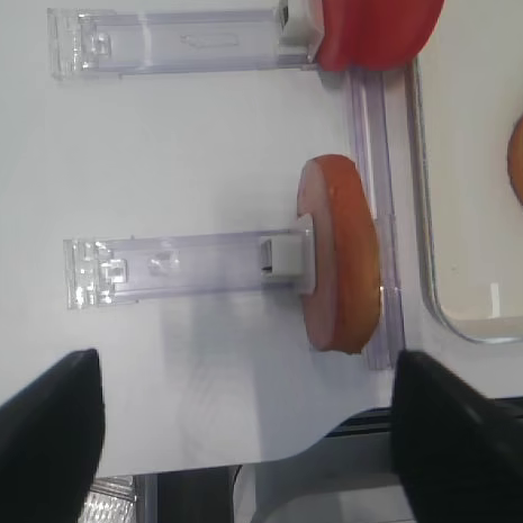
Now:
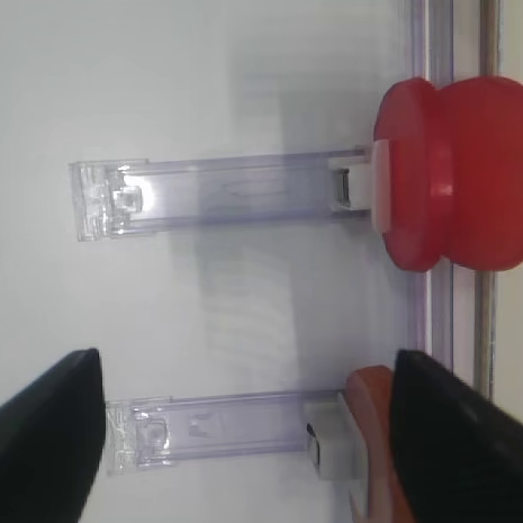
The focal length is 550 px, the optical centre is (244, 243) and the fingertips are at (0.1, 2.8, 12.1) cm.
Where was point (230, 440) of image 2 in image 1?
[190, 280]
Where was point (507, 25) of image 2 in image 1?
out of view
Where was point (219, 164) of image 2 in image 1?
[179, 18]
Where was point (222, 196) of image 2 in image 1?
[182, 45]
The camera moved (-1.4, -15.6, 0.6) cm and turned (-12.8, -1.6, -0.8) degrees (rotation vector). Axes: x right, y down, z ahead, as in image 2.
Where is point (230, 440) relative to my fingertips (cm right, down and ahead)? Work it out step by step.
Same point in image 1: (190, 280)
Lens distortion: small
With the camera's turn undone = (190, 280) rotated by (12.8, 1.6, 0.8) degrees = (205, 156)
Parallax in y = 156 - 440 = -284 px
Pixels from centre = 156 - 243 = -87 px
Depth = (focal length * move down - pixels from centre * move ahead) / parallax = (550 * (-15.6) - (-87) * 0.6) / (-284) = (-8580 - (-52.2)) / (-284) = -8527.8 / (-284) = 30.0 cm
Right of the camera = (x - centre x) * depth / focal length = (230 - 244) * 30.0 / 550 = -0.8 cm
Down from the camera = (y - centre y) * depth / focal length = (440 - 243) * 30.0 / 550 = 10.7 cm
Offset = (right, down, depth) - fingertips = (-0.8, 10.7, 30.0) - (0.1, 2.8, 12.1) = (-0.9, 7.9, 17.9) cm
Between the fingers? no
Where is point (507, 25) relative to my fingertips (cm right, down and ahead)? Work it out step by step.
Same point in image 1: out of view, so can't triangulate
Depth by eye: about 27.0 cm
Right of the camera: about 12.8 cm
Down from the camera: about -10.6 cm
Offset = (right, down, depth) - fingertips = (12.8, -10.6, 27.0) - (0.1, 2.8, 12.1) = (12.7, -13.4, 14.9) cm
Between the fingers? no
